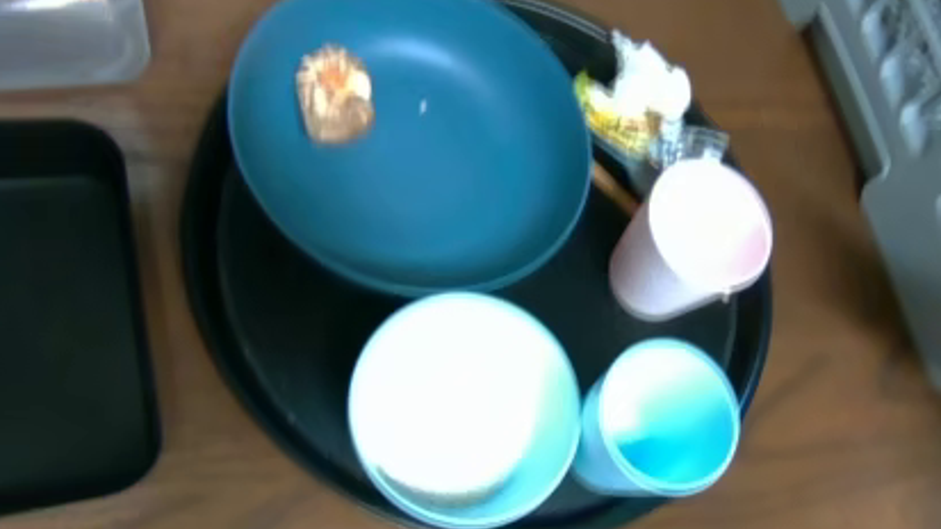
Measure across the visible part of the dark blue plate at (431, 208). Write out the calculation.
True span ≈ 19.8 cm
Opposite edges: (233, 148), (582, 117)
Span in pixels = sqrt((582 - 233)^2 + (148 - 117)^2) = 350 px
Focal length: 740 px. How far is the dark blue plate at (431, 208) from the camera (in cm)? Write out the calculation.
Distance from the camera = focal length * true span / span in pixels = 740 * 19.8 / 350 = 41.9 cm
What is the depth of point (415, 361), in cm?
40.5
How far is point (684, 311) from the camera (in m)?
0.440
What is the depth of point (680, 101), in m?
0.482
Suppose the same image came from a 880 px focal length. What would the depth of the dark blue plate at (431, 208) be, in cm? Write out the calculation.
Distance from the camera = focal length * true span / span in pixels = 880 * 19.8 / 350 = 49.8 cm
